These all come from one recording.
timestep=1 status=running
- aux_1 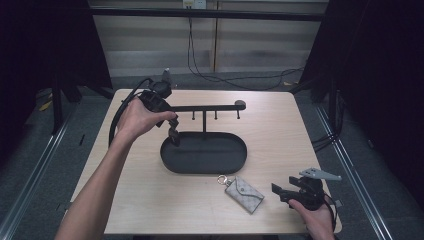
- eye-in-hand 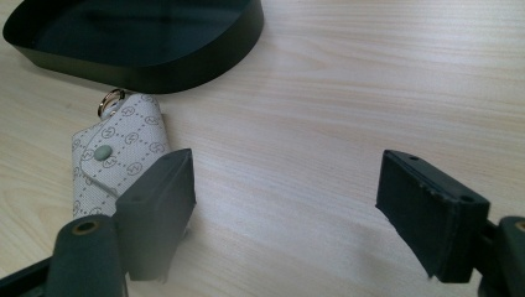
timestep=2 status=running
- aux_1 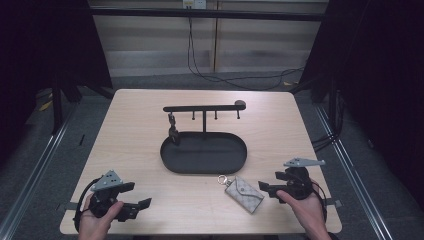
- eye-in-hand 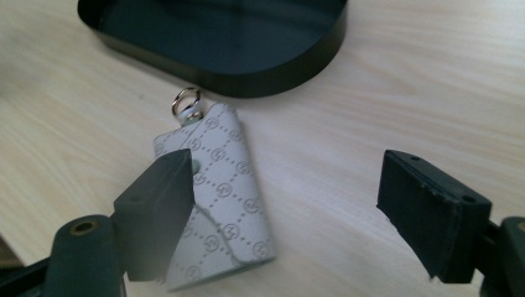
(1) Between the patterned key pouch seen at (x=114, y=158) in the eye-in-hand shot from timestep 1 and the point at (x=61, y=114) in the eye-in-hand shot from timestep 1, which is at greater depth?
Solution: the point at (x=61, y=114) in the eye-in-hand shot from timestep 1
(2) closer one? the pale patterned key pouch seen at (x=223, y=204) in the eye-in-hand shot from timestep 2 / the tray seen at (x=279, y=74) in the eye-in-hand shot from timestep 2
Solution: the pale patterned key pouch
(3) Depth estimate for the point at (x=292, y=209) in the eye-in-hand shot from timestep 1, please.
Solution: approx. 5.7 in
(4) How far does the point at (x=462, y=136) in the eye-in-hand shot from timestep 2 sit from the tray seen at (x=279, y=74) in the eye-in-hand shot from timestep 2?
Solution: approx. 4.8 in
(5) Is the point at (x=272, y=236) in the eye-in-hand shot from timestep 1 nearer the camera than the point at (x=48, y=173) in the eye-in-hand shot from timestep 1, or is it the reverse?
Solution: the point at (x=272, y=236) in the eye-in-hand shot from timestep 1
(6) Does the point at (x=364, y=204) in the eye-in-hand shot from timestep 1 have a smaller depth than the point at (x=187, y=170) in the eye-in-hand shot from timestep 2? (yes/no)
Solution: no
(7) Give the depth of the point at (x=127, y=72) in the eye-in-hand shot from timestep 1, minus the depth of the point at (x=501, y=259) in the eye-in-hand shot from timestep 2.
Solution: 5.7 in
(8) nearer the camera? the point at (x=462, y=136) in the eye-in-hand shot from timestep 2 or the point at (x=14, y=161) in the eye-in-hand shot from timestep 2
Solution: the point at (x=462, y=136) in the eye-in-hand shot from timestep 2
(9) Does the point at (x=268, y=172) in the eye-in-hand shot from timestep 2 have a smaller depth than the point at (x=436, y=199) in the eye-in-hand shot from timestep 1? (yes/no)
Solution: no
